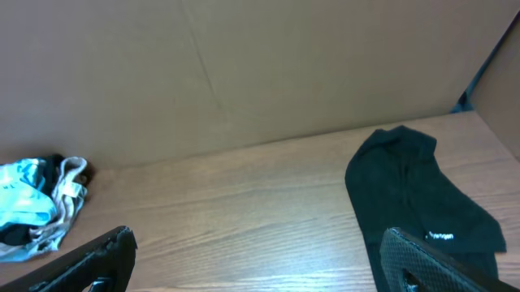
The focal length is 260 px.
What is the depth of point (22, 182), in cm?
68.3
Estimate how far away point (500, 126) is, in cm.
65.5
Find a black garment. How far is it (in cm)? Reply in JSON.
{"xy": [405, 197], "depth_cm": 60.8}
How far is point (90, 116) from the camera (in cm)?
66.1
